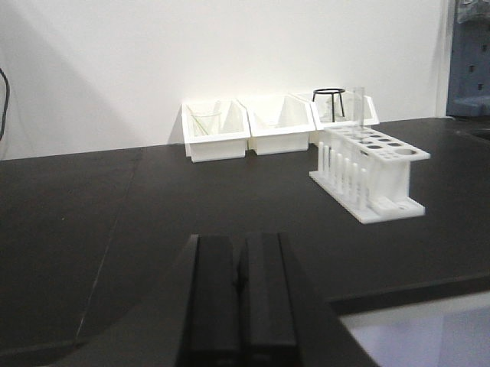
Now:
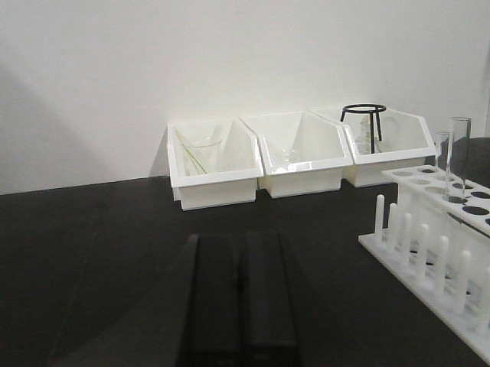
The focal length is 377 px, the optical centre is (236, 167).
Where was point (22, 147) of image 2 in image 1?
[73, 118]
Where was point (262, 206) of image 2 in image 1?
[249, 159]
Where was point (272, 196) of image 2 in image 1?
[258, 153]
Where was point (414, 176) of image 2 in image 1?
[343, 129]
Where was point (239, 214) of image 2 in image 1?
[232, 163]
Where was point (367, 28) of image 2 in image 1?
[335, 30]
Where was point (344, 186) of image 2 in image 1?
[311, 148]
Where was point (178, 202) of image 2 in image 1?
[189, 157]
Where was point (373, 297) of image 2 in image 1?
[308, 200]
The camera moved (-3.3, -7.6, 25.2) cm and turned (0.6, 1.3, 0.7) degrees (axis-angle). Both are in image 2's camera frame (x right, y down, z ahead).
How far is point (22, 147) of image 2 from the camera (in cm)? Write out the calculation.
Same point in image 1: (73, 118)
Lens distortion: small
Without the rotation = (73, 118) rotated by (-0.6, -1.3, -0.7) degrees = (62, 124)
Disparity in x = 62 - 22 = 40 px
Pixels from centre = 62 - 236 = -174 px
Depth = (focal length * move right - pixels from centre * move ahead) / disparity = (377 * (-3.3) - (-174) * 25.2) / 40 = (-1244.1 - (-4384.8)) / 40 = 3140.7 / 40 = 78.5 cm
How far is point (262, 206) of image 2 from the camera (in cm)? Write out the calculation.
Same point in image 1: (249, 159)
Lens distortion: small
Without the rotation = (249, 159) rotated by (-0.6, -1.3, -0.7) degrees = (240, 163)
Disparity in y = 163 - 206 = -43 px
Pixels from centre = 163 - 167 = -4 px
Depth = (focal length * move down - pixels from centre * move ahead) / disparity = (377 * (-7.6) - (-4) * 25.2) / (-43) = (-2865.2 - (-100.8)) / (-43) = -2764.4 / (-43) = 64.3 cm
